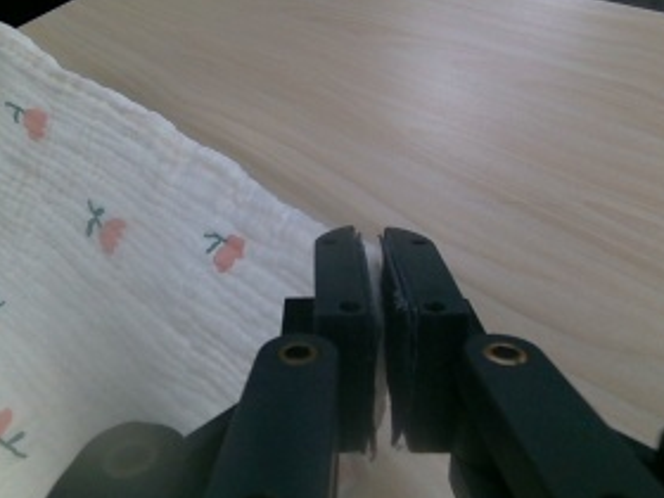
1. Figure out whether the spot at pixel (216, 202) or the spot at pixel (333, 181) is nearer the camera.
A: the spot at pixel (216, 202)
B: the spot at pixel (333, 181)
A
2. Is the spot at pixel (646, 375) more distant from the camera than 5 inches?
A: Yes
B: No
A
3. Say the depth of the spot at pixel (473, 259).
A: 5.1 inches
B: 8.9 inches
B
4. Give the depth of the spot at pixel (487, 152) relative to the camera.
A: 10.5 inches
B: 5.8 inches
A
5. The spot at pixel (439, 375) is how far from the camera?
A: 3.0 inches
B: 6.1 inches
A
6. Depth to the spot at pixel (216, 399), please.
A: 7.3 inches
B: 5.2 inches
A
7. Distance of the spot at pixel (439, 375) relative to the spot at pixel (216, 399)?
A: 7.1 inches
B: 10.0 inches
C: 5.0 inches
C
